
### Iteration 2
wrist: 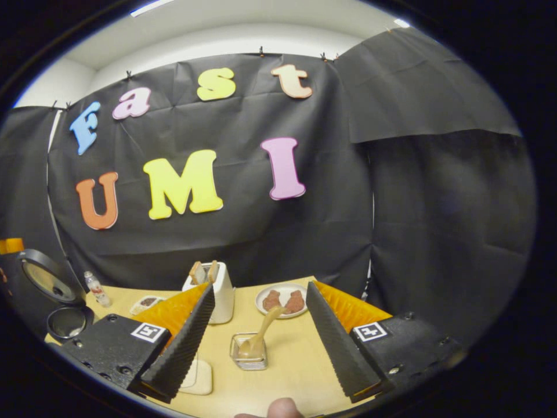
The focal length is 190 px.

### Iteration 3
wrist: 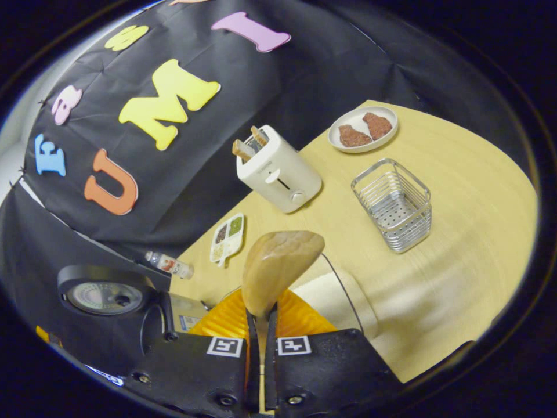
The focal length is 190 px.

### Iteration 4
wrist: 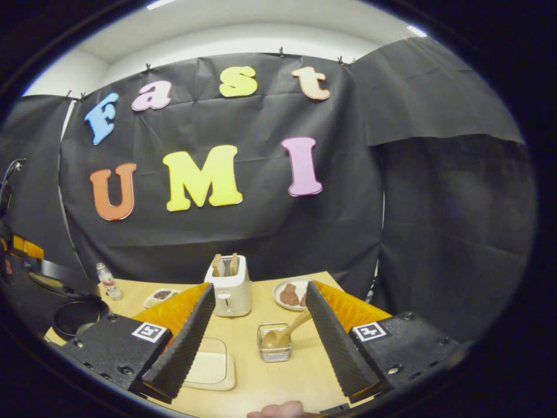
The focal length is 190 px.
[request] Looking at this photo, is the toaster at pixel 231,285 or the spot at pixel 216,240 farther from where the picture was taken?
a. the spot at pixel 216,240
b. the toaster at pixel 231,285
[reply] a
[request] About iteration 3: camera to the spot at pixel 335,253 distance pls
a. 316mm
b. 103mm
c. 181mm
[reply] a
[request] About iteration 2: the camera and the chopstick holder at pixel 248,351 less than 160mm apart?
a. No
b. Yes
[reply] a
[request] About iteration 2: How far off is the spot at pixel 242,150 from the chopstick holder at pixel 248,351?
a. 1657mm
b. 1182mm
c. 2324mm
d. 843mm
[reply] d
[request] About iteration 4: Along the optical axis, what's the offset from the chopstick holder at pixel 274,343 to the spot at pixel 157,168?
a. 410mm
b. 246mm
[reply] a
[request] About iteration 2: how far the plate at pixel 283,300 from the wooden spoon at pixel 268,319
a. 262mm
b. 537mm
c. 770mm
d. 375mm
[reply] a
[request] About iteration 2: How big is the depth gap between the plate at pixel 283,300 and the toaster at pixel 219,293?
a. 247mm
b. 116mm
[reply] b
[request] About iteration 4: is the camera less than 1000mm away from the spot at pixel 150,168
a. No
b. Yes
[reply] b
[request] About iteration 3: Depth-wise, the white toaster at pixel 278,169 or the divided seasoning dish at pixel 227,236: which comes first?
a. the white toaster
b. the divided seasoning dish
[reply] a
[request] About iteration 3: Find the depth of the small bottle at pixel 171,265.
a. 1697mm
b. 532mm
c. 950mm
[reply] b
